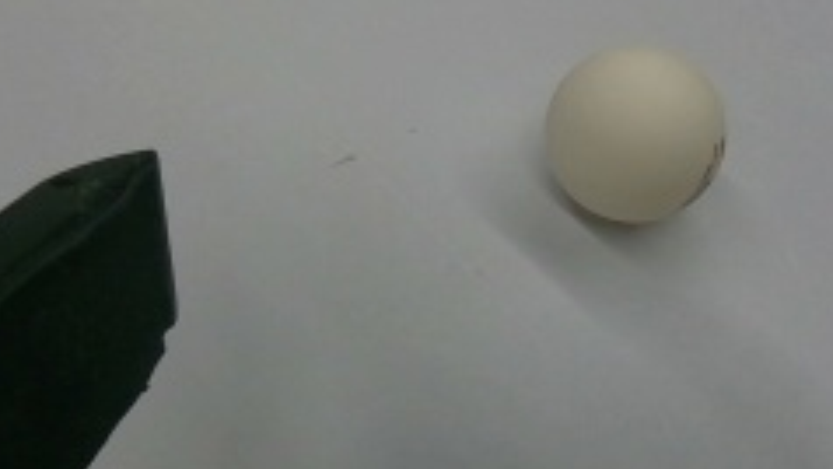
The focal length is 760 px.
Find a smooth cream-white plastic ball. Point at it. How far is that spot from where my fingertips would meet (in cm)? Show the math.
Where the fingertips would meet: pixel (534, 176), depth ≈ 11.2 cm
Smooth cream-white plastic ball: pixel (638, 106), depth ≈ 15.5 cm
Ahead = object depth - fingertip depth = 15.5 - 11.2 = 4.3 cm
Right of the fingertips ≈ 2.5 cm
Down from the fingertips ≈ -1.2 cm
Straight-line distance = √(ahead² + right² + down²) = √(4.3² + 2.5² + (-1.2)²) = 5.1 cm
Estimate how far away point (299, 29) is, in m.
0.206
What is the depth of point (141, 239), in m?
0.080
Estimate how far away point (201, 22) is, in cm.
20.2
